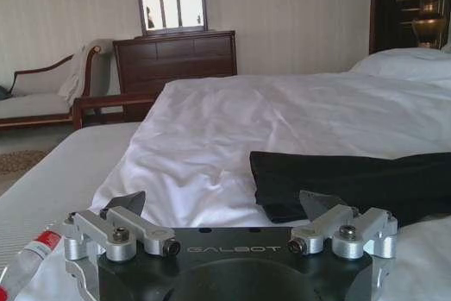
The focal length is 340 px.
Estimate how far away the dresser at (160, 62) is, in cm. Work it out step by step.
Actual span ≈ 113.0 cm
Edge pixels: (117, 67), (234, 56)
Span in pixels = √((234 − 117)² + (67 − 56)²) = 118 px
Depth = focal length × actual span / span in pixels = 340 × 113.0 / 118 = 325.6 cm
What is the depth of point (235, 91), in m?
1.317
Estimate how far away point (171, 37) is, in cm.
323.9
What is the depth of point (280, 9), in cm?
368.9
